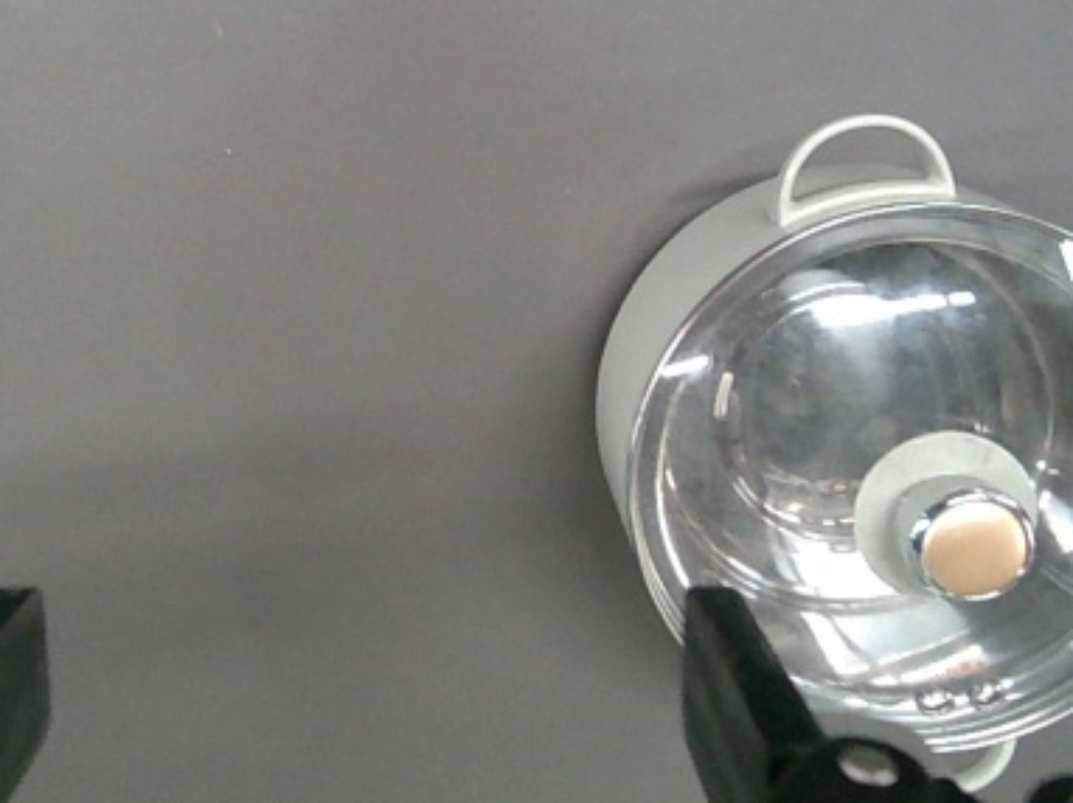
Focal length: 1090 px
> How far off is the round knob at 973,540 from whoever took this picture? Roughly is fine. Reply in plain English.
I'd estimate 15 in.
